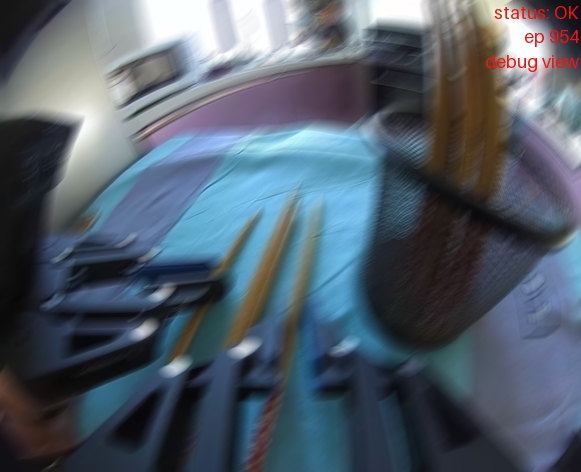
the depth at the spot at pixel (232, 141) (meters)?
0.282
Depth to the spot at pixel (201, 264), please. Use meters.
0.136
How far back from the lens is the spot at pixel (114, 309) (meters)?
0.070
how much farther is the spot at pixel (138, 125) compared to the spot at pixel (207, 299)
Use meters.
0.289
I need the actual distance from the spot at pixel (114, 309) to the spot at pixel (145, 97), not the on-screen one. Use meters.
0.849
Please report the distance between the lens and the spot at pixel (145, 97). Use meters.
0.514
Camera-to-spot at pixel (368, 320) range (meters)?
0.116
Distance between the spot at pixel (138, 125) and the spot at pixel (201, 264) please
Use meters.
0.555
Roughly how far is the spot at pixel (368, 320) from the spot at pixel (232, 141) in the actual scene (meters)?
0.288
